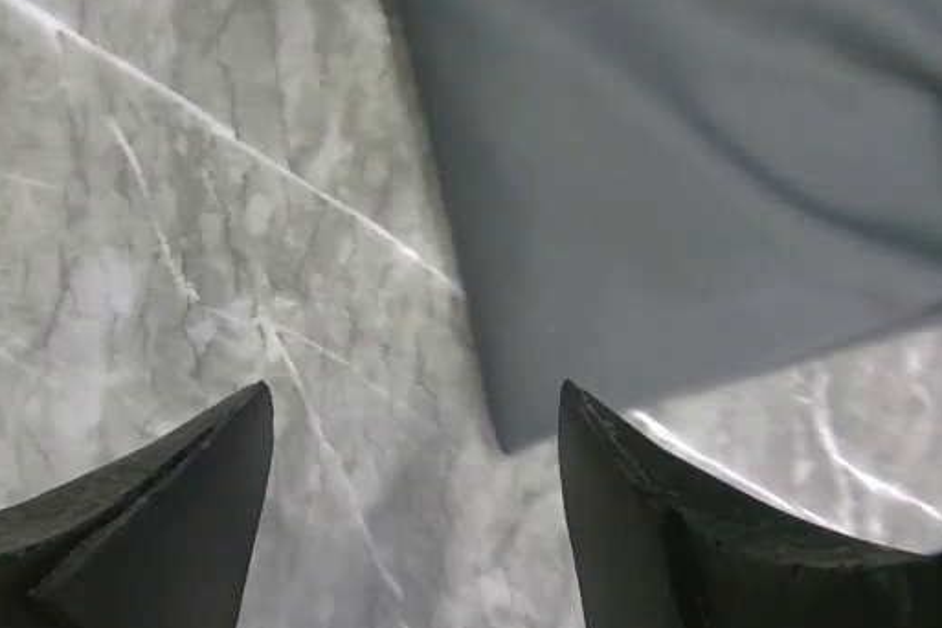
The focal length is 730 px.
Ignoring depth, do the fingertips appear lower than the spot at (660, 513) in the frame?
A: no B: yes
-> A
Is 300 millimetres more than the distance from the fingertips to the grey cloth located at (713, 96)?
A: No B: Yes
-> B
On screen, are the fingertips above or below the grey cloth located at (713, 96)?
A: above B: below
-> B
